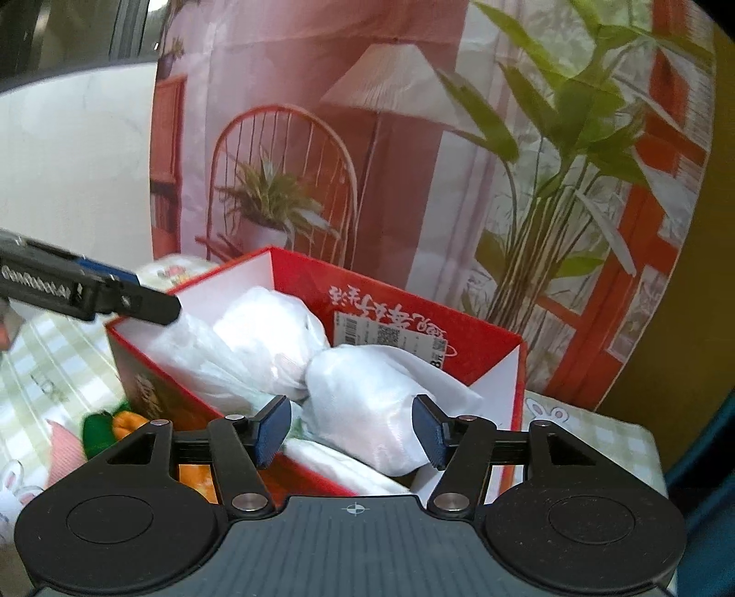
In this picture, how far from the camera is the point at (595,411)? 17.7 inches
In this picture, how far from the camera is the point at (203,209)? 30.1 inches
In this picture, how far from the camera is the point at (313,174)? 22.4 inches
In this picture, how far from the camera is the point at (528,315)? 18.4 inches
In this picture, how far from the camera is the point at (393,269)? 22.3 inches
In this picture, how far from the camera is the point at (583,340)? 16.8 inches
